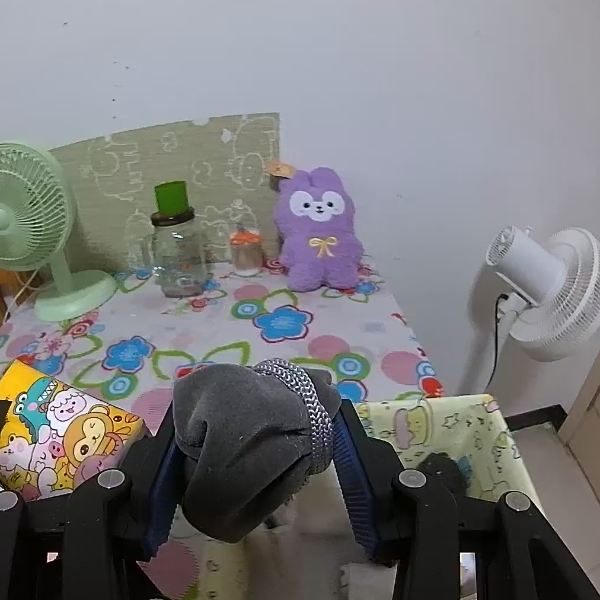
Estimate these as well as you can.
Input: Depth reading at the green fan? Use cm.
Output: 42.1 cm
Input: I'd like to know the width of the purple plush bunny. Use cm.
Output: 11.9 cm
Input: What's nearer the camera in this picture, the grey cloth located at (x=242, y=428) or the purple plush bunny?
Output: The grey cloth
